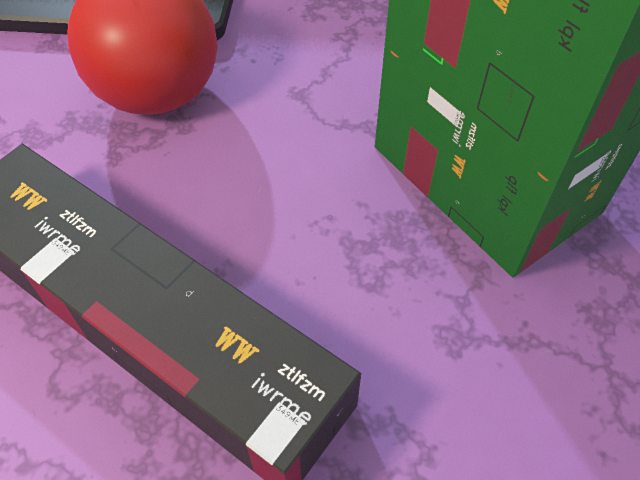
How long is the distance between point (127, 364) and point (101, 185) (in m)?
0.112

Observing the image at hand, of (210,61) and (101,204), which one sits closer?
(101,204)

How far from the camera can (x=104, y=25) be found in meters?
0.312

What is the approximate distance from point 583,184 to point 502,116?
4.8 cm

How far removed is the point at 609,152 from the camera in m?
0.263

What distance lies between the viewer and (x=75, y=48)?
0.324 m

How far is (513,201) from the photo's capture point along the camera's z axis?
0.906 feet

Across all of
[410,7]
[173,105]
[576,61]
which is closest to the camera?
[576,61]

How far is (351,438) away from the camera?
0.867 feet

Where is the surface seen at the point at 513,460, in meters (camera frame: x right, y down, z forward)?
(0.076, 0.087, 0.259)

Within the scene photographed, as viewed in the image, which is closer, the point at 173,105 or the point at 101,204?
the point at 101,204

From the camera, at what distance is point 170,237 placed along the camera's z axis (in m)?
0.320

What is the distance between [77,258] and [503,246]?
0.185 meters

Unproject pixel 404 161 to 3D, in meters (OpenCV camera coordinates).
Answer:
(0.043, -0.040, 0.334)

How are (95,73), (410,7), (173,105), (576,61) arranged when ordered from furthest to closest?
(173,105)
(95,73)
(410,7)
(576,61)

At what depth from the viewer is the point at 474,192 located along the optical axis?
0.296 m

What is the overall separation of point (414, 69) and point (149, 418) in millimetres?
185

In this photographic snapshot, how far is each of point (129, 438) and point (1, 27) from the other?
0.278 m

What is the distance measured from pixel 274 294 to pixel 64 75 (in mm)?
195

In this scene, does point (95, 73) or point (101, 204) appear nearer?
point (101, 204)

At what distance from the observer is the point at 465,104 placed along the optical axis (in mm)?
270

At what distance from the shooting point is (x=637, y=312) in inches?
11.67

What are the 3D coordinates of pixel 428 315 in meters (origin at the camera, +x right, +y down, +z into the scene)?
(0.049, 0.034, 0.296)
